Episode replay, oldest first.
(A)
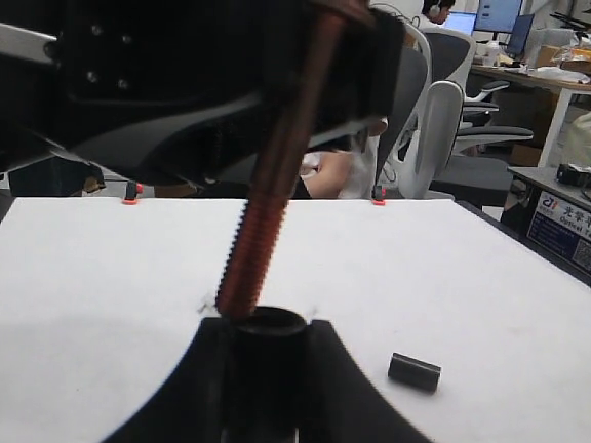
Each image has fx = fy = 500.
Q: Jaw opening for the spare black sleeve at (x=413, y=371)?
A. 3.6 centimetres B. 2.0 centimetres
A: B
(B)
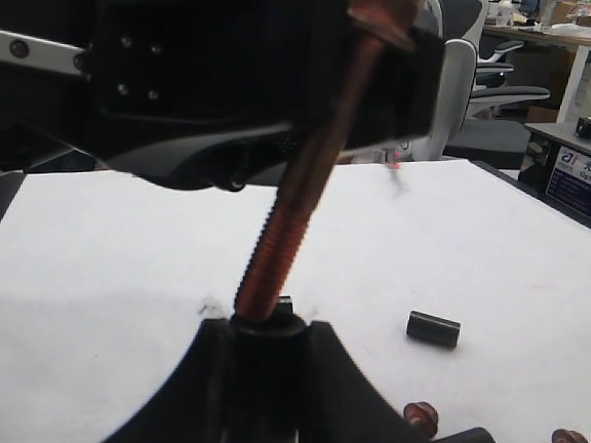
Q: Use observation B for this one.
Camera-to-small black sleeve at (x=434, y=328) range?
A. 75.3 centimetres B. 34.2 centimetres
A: B
